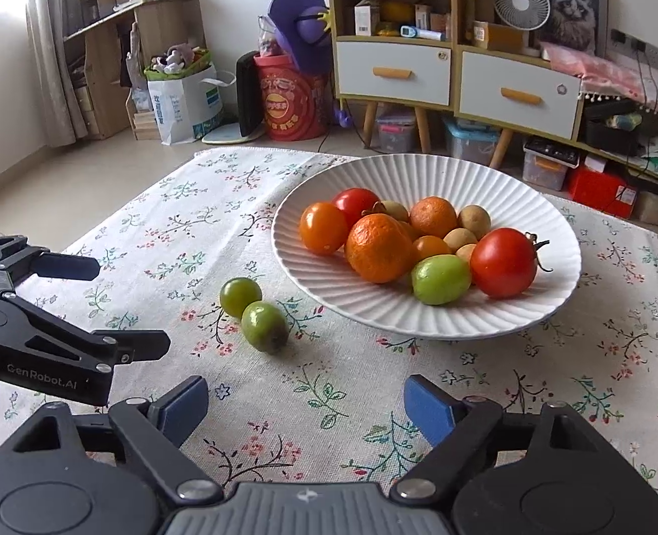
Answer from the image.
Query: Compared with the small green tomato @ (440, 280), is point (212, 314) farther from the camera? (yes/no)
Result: yes
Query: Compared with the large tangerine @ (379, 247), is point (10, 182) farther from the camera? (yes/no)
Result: yes
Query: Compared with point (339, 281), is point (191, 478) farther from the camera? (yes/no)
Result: no
